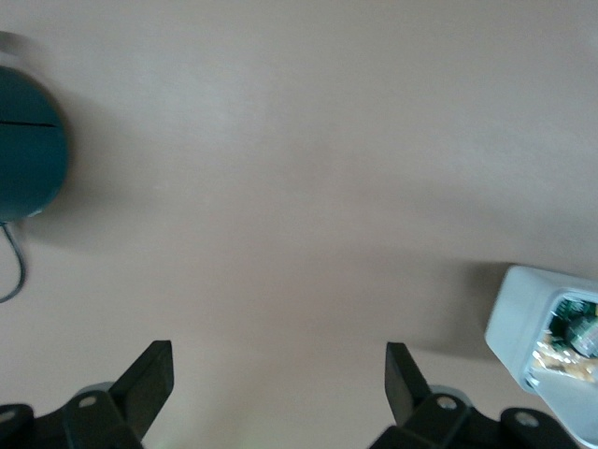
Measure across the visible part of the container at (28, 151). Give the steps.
Actual size ≈ 19.3 cm
Edge pixels: (35, 82), (35, 213)
Apparent size = 213 - 82 = 131 px
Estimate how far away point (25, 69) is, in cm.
53.0
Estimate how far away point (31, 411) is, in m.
0.103
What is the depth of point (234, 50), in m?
0.510
